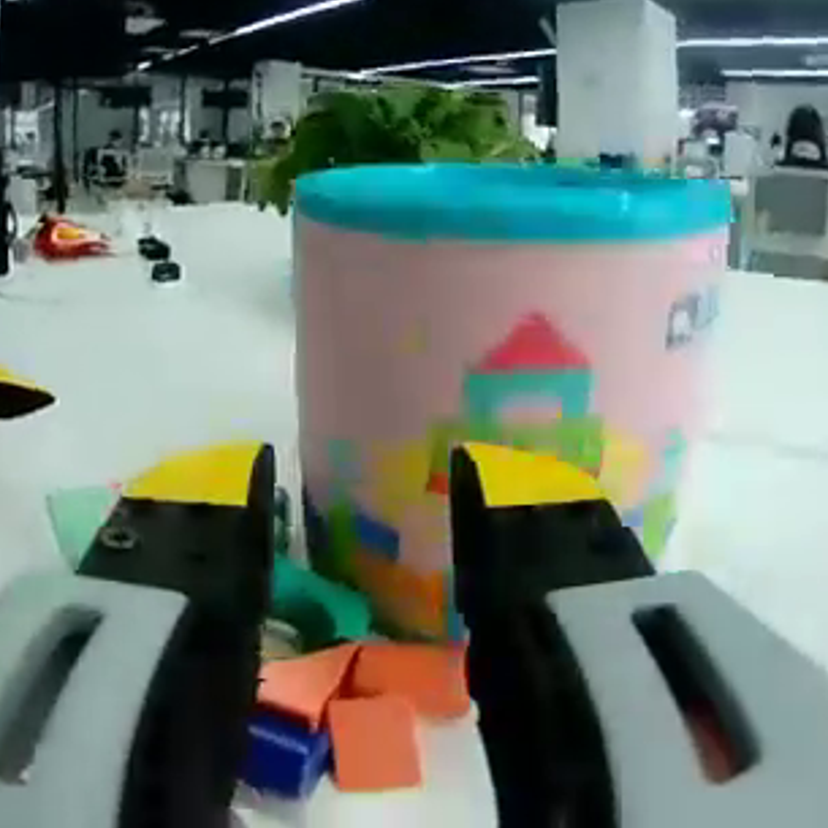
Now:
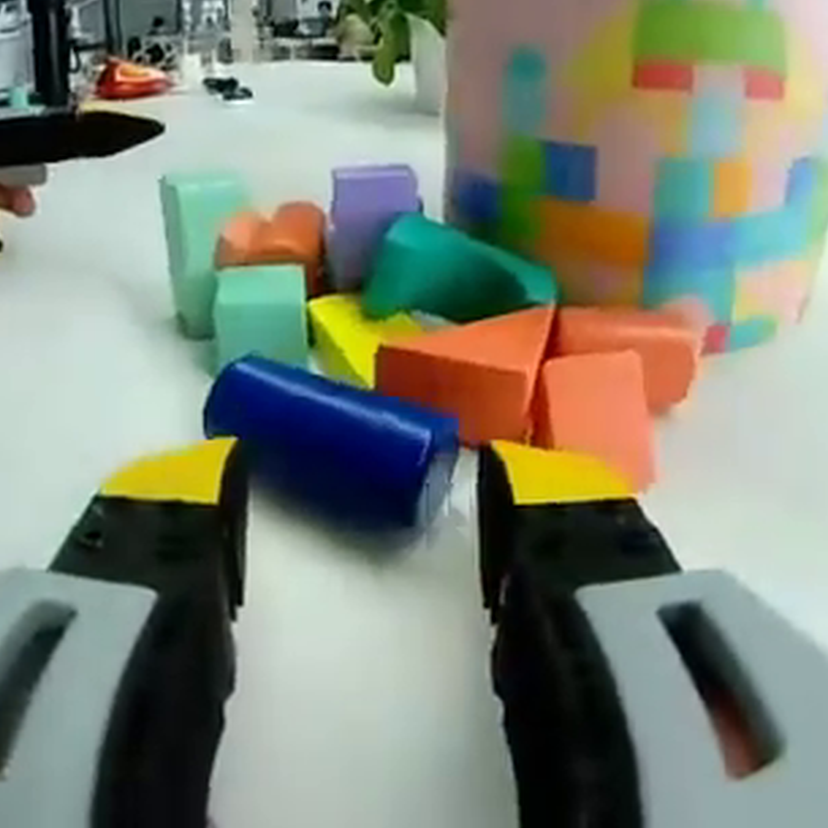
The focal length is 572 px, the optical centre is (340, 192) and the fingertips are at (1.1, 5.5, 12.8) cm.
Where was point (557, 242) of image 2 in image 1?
[373, 584]
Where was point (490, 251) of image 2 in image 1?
[316, 585]
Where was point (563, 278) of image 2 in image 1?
[377, 610]
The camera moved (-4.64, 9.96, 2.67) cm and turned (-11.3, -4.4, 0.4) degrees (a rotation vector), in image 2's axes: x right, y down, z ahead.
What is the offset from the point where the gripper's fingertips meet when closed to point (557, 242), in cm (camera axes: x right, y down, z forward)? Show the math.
Same point in image 1: (373, 584)
Lens distortion: too large to triangulate
Estimated depth ≈ 19.0 cm
Right of the camera ≈ 7.6 cm
Down from the camera ≈ 1.8 cm
Offset = (right, down, depth) - fingertips = (7.6, 1.8, 19.0) - (1.1, 5.5, 12.8) = (6.5, -3.7, 6.2) cm
Would closing now pinch that exact spot? no
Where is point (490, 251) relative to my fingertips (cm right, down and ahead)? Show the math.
Same point in image 1: (316, 585)
Lens distortion: too large to triangulate
Estimated depth ≈ 19.4 cm
Right of the camera = (x - centre x) · depth / focal length = (490 - 340) · 19.4 / 572 = 5.1 cm
Down from the camera = (y - centre y) · depth / focal length = (251 - 192) · 19.4 / 572 = 2.0 cm
Offset = (right, down, depth) - fingertips = (5.1, 2.0, 19.4) - (1.1, 5.5, 12.8) = (4.0, -3.5, 6.6) cm
Would closing now pinch that exact spot? no
